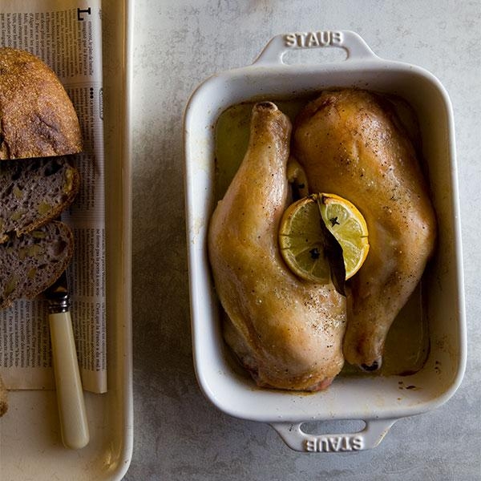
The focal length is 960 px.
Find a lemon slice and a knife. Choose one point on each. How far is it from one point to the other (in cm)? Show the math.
Lemon slice: pixel (315, 238), depth ≈ 66.4 cm
Knife: pixel (66, 367), depth ≈ 71.8 cm
Difference across the image ≈ 20.7 cm
Depth difference = 71.8 - 66.4 = 5.4 cm
Total distance = sqrt(difference across the image^2 + depth difference^2) = sqrt(20.7^2 + 5.4^2) = 21.4 cm
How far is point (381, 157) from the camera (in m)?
0.680
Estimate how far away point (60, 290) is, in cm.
72.5
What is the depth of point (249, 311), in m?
0.679
